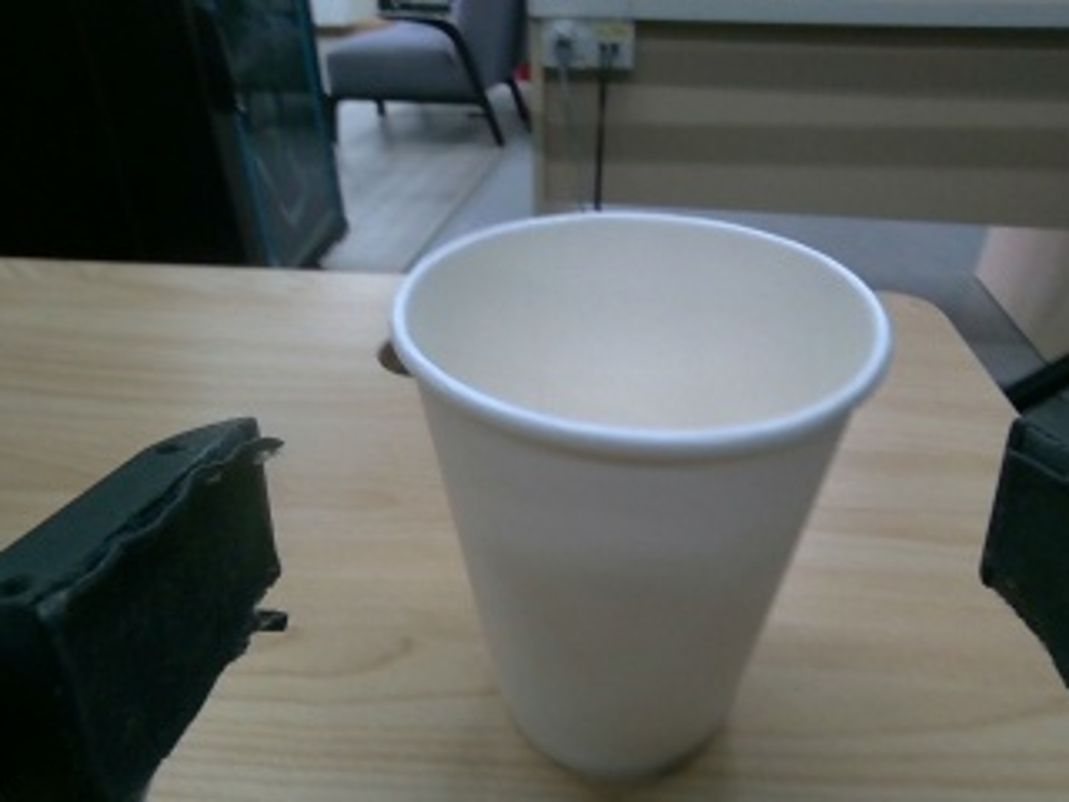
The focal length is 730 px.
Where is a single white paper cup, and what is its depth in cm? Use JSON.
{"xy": [636, 486], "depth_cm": 10.4}
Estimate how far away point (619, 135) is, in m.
1.454
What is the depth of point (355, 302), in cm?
38.3
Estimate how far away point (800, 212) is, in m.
1.494
